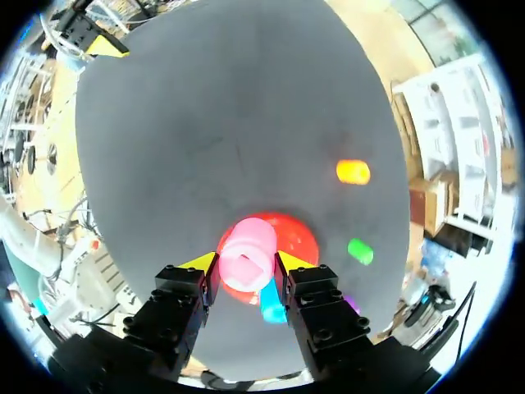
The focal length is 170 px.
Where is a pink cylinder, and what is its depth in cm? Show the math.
Location: (247, 260)
Edges: (221, 251), (274, 258)
Span in pixels = sqrt((274 - 221)^2 + (258 - 251)^2) = 53 px
Real span ≈ 3.4 cm
Depth = focal length * real span / span in pixels = 170 * 3.4 / 53 = 10.9 cm
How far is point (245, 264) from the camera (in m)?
0.100
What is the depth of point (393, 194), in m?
0.259
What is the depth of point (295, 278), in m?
0.077
